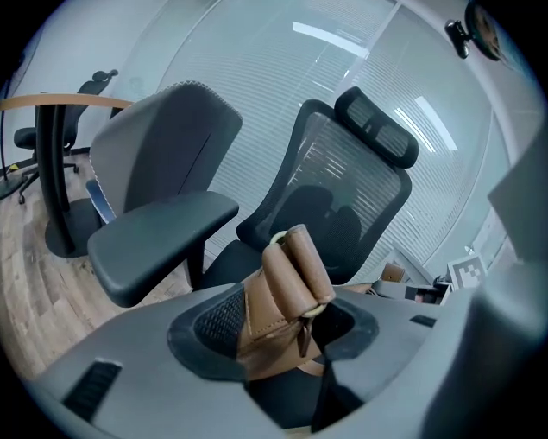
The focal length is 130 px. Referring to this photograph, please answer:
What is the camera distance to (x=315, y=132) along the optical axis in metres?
0.35

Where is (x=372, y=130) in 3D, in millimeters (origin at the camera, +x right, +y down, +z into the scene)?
(343, -314, 336)

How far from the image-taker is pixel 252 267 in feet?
1.28

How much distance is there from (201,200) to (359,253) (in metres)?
0.52

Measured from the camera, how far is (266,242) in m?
0.43

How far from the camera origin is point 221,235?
29.07 inches

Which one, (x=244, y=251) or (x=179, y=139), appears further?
(x=244, y=251)

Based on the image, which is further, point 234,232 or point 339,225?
point 234,232

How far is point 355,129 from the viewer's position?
1.139 feet

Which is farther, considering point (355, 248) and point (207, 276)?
point (355, 248)

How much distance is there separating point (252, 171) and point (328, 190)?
1.128 feet

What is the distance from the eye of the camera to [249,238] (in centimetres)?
43.3

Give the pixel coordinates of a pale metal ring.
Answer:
(316,310)

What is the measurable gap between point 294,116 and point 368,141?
303mm

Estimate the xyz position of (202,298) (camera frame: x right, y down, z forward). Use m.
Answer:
(-0.048, 0.053, 0.073)

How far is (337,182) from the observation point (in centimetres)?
38.3

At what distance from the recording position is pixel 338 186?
0.39 metres

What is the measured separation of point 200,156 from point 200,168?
0.05 metres
